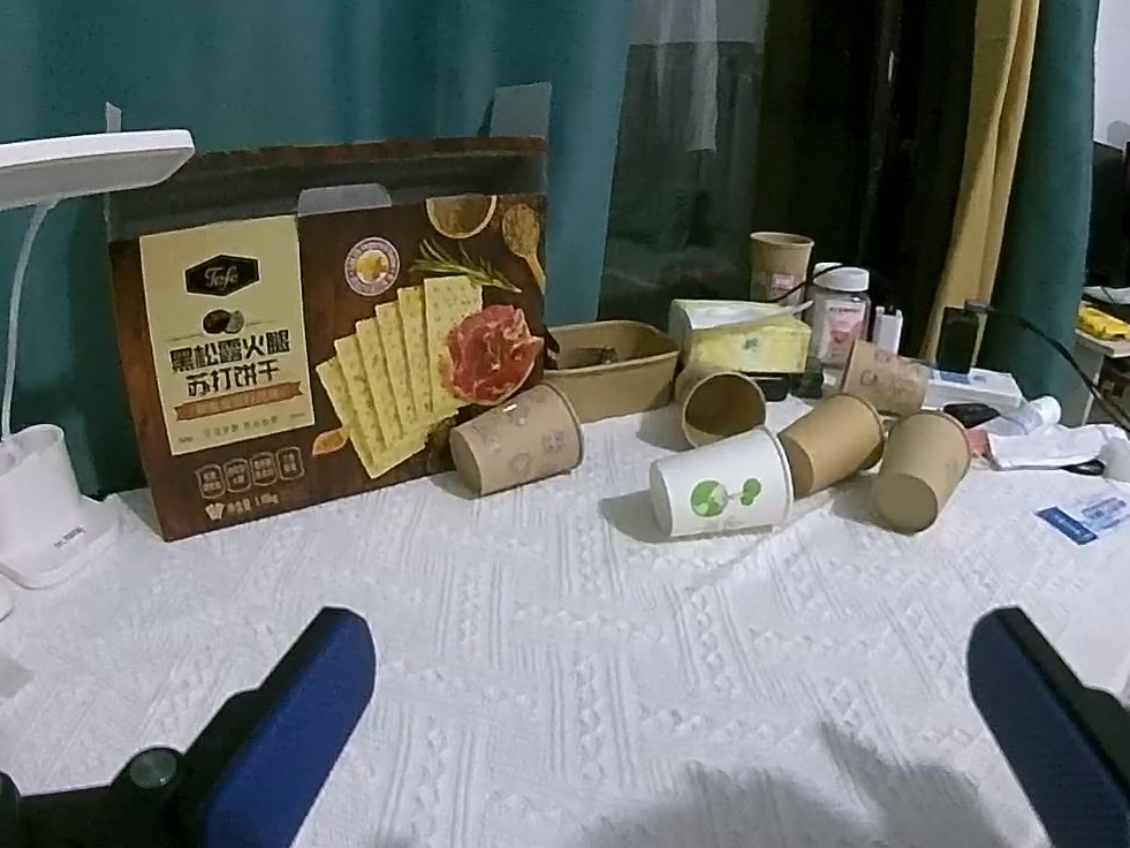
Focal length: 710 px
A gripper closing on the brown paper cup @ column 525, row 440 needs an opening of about 2.4 inches.
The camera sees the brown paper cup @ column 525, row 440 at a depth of 20.1 inches.
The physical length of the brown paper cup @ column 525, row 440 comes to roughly 3.8 inches.
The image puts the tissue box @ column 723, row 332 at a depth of 26.3 inches.
